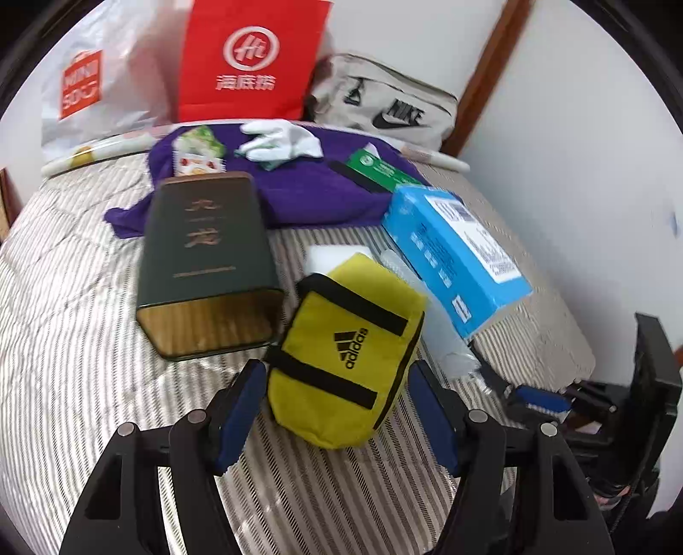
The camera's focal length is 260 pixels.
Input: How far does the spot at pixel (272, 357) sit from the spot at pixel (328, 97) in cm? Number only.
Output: 48.1
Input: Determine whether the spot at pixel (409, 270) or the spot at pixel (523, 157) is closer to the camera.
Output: spot at pixel (409, 270)
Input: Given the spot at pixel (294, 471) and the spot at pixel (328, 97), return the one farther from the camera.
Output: spot at pixel (328, 97)
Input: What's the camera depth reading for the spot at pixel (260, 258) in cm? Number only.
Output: 13.1
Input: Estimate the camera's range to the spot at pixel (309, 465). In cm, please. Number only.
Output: 13.1
